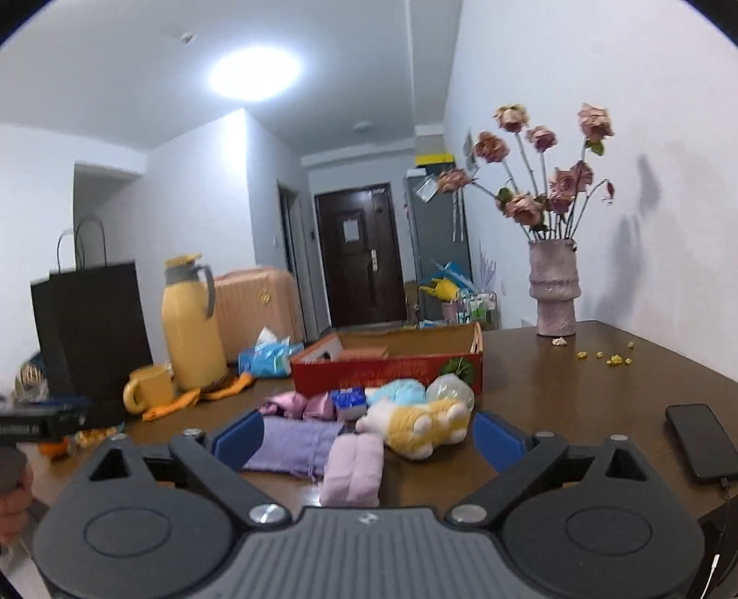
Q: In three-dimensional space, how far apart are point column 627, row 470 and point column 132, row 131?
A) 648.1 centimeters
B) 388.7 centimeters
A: B) 388.7 centimeters
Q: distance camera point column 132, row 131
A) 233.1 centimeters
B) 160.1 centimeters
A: A) 233.1 centimeters
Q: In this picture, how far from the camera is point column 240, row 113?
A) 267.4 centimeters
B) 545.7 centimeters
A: A) 267.4 centimeters
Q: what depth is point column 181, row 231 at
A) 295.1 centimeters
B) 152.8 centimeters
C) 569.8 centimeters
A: A) 295.1 centimeters
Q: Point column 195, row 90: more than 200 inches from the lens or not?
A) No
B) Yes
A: A) No
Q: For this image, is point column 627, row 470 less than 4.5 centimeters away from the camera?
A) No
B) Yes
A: A) No
